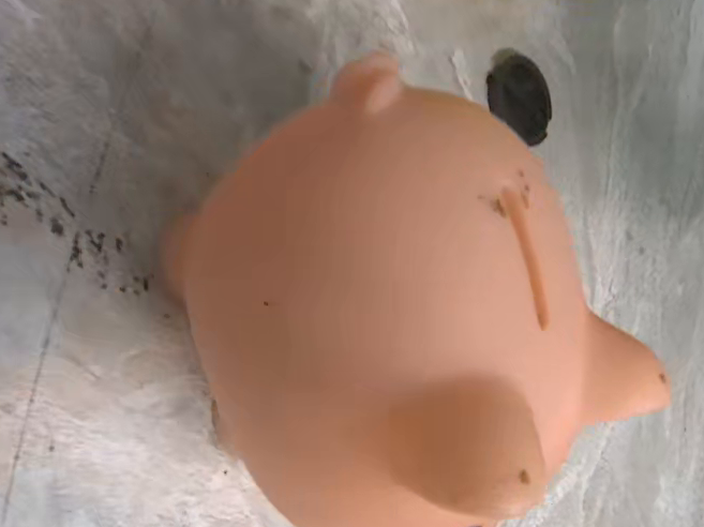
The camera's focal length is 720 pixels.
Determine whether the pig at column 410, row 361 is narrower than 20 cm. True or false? true
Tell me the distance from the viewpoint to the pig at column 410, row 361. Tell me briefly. The depth of the pig at column 410, row 361 is 16.1 cm.
